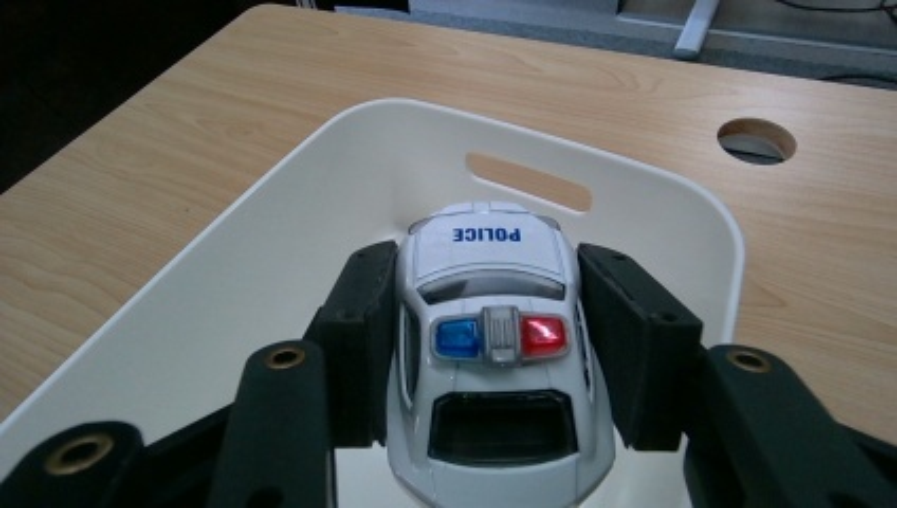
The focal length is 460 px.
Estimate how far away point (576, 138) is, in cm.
34.7
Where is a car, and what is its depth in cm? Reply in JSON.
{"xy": [500, 422], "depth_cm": 7.4}
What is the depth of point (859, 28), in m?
1.36
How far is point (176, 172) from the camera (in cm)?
38.0
